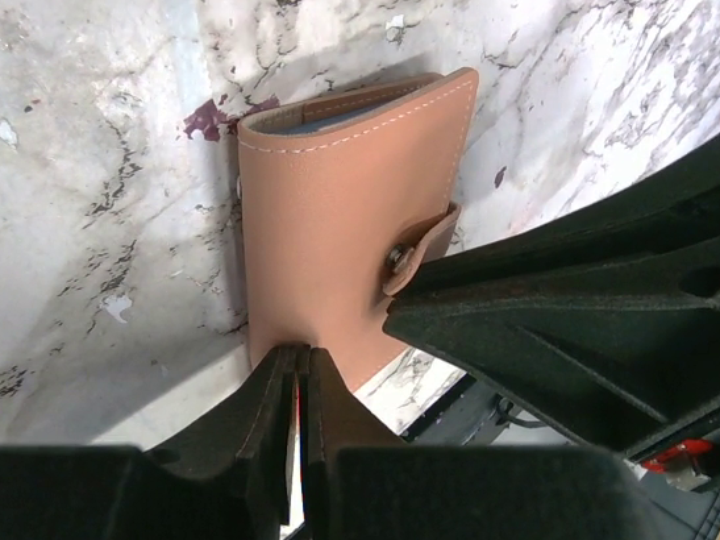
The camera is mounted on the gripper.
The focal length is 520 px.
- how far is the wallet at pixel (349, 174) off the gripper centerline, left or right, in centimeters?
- 1.3 cm right
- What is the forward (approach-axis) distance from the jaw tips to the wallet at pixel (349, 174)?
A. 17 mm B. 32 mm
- A. 17 mm
